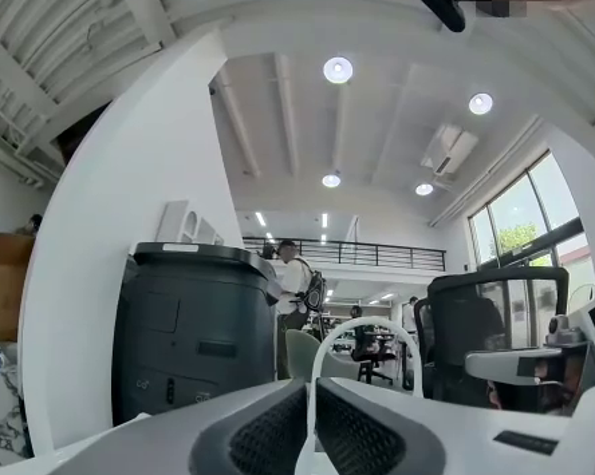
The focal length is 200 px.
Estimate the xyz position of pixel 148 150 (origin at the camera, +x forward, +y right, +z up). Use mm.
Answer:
(1623, -1342, 838)

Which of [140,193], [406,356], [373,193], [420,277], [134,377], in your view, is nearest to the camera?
[134,377]

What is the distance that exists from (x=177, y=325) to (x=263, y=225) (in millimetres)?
6260

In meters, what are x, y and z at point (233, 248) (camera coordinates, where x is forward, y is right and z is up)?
(0.618, -0.197, -0.030)

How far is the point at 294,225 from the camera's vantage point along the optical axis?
21.842 feet

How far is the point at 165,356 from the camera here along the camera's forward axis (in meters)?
0.494

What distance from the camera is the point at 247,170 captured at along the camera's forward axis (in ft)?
22.572

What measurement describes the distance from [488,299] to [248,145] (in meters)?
6.619

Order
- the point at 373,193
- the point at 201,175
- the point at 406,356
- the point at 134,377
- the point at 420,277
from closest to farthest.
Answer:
the point at 134,377 < the point at 406,356 < the point at 201,175 < the point at 420,277 < the point at 373,193

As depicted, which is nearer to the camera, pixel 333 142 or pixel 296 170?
pixel 333 142

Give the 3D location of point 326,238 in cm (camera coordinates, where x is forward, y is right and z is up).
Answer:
(647.3, 91.8, -3.1)

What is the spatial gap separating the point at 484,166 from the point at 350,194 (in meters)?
3.985

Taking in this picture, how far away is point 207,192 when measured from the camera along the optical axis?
2683 millimetres

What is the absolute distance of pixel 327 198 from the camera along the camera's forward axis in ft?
21.682

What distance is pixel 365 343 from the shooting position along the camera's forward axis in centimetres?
245.6

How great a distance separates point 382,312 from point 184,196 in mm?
6518

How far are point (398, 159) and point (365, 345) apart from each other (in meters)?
5.370

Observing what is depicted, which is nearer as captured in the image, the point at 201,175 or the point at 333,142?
the point at 201,175

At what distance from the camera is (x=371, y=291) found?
6156 mm

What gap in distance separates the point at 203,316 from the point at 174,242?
0.809ft

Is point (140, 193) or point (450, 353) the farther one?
point (140, 193)

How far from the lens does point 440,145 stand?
4.209m

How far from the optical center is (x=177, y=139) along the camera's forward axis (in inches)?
80.71
